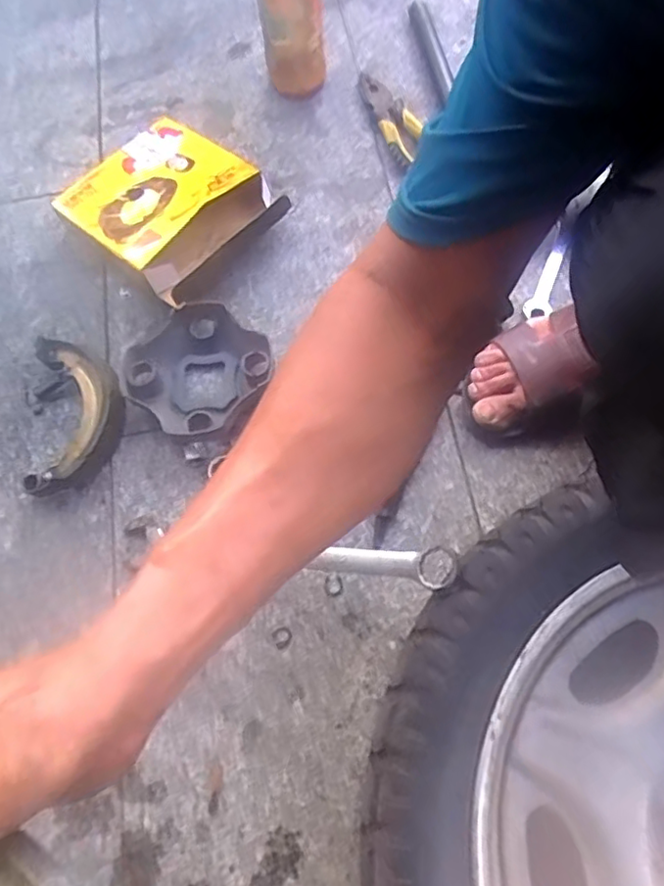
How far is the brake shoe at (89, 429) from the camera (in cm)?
55.9
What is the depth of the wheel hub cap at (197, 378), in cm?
57.4
